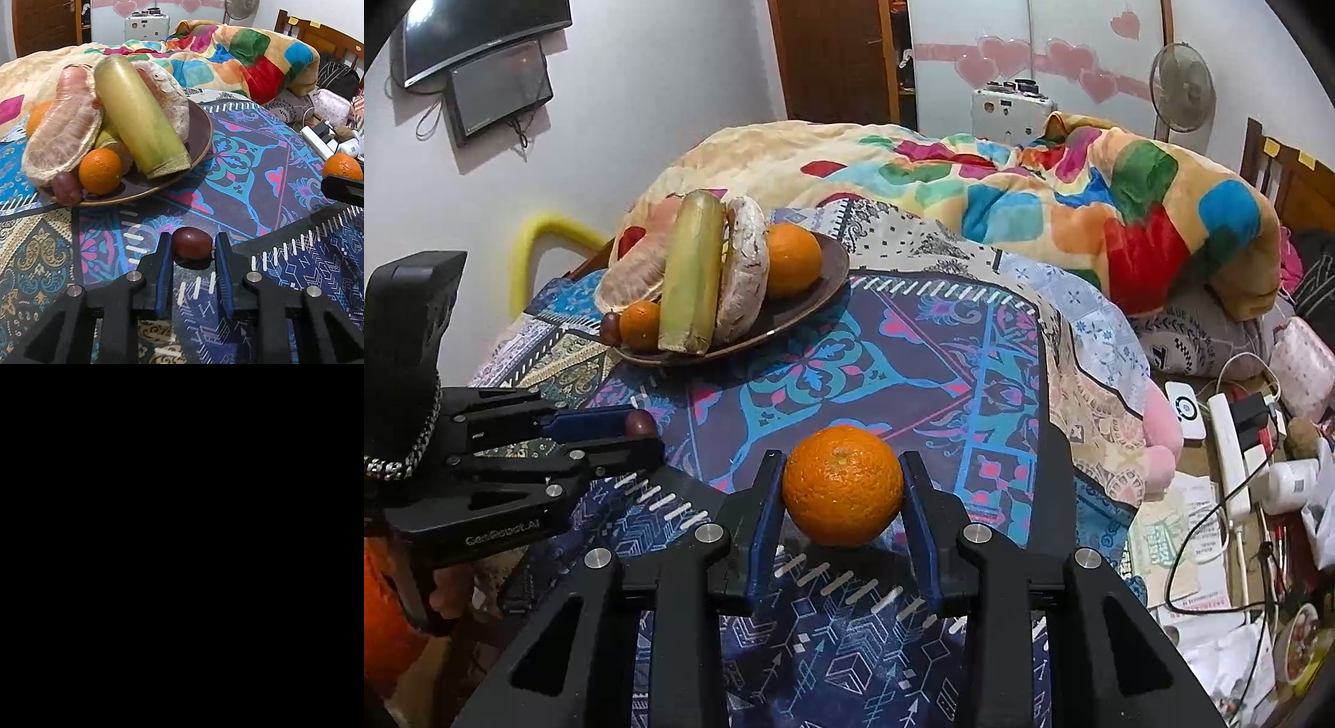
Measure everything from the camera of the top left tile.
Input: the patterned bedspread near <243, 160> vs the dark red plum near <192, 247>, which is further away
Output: the patterned bedspread
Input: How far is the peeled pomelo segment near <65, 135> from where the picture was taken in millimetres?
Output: 131 millimeters
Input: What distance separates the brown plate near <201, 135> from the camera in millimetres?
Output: 187 millimeters
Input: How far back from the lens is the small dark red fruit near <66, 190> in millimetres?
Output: 117 millimeters
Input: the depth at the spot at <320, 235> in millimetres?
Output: 134 millimeters
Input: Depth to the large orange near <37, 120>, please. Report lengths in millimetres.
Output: 139 millimeters
